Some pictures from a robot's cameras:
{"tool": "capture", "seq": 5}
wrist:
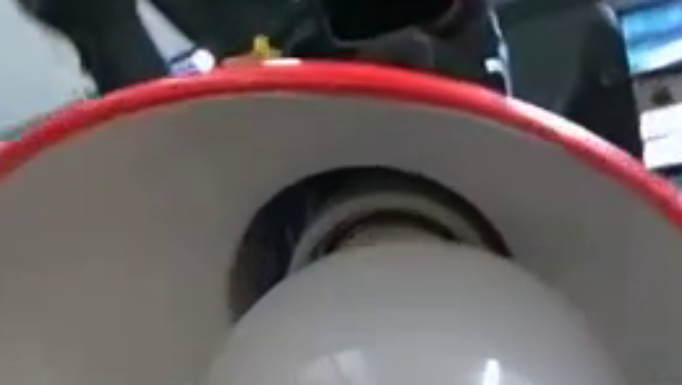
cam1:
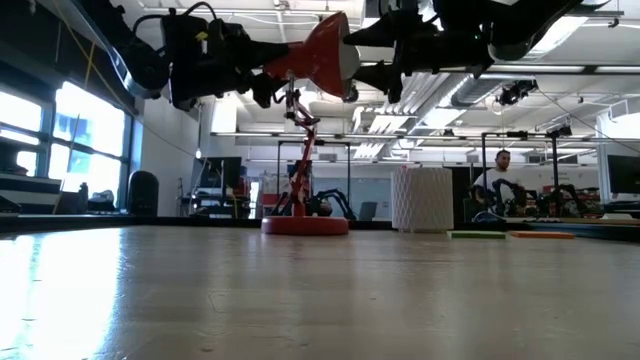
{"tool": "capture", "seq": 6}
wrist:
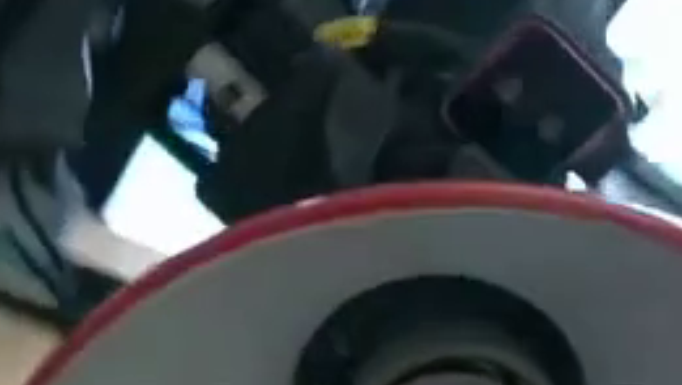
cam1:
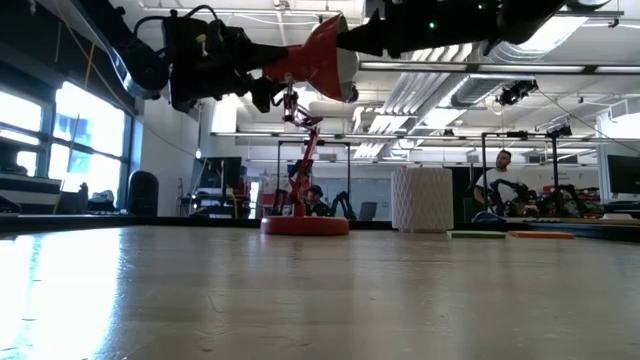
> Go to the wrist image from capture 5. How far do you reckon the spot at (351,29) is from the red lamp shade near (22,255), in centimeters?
~17.0 cm
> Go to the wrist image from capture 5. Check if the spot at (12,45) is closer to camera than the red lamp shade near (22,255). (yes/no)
no
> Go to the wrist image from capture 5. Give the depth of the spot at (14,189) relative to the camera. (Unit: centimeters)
~10.6 cm
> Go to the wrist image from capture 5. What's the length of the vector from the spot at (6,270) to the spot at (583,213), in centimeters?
~8.0 cm
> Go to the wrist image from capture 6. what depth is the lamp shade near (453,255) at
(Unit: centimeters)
~12.5 cm
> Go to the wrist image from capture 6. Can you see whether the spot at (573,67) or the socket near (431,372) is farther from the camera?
the spot at (573,67)
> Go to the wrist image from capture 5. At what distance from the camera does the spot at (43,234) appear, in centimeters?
~11.8 cm
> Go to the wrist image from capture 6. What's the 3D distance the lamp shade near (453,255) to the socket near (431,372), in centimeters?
~1.9 cm
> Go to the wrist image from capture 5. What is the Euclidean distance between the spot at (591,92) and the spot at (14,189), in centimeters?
~18.0 cm
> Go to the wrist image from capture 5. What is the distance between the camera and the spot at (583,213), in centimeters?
~10.9 cm
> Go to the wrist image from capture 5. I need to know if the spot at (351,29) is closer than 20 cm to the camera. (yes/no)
no
